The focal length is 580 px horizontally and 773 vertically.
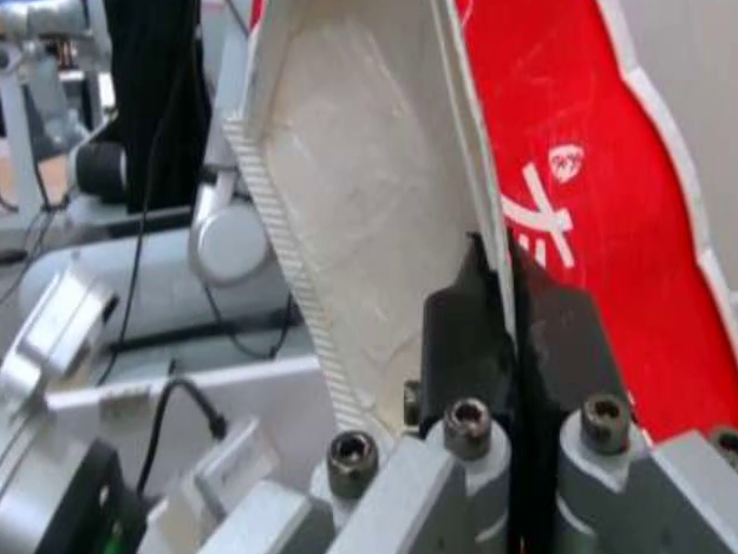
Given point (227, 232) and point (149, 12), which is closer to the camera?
point (227, 232)

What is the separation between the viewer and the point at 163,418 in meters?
0.604

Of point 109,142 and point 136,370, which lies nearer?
point 136,370

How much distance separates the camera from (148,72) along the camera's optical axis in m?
1.702

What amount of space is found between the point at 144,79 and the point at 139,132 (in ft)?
0.383

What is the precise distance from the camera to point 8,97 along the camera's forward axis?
237.9cm

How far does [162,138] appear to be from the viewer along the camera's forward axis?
1707 mm

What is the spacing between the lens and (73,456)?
30.6 centimetres

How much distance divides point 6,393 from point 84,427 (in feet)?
1.055

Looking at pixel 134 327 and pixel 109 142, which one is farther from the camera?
pixel 109 142

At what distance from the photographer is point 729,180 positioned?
33.82 inches

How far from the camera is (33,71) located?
210.3 centimetres

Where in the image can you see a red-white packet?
(541, 124)

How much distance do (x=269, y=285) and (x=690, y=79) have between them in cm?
79.8

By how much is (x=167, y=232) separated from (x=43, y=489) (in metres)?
0.834

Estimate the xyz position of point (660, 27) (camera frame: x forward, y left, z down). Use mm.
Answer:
(1003, -541, -348)

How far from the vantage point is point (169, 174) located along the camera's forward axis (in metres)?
1.741

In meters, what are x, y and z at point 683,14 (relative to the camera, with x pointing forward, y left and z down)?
(0.937, -0.547, -0.345)
